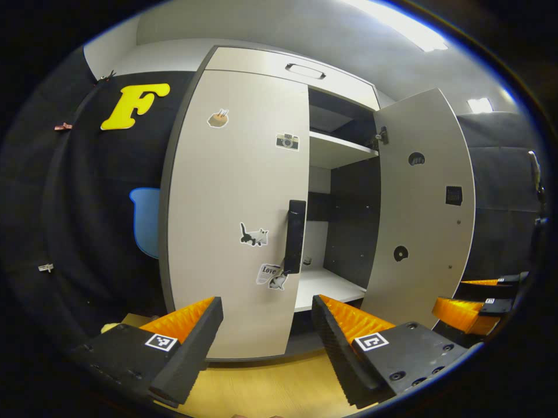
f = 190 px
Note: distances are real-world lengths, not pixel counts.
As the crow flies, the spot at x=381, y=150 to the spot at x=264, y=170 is 34.5 cm.
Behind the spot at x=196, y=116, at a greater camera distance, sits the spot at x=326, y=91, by 9.9 cm.
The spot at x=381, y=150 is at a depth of 43.7 cm.
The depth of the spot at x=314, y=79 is 36.7 cm.
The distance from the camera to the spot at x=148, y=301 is 56.2 cm.
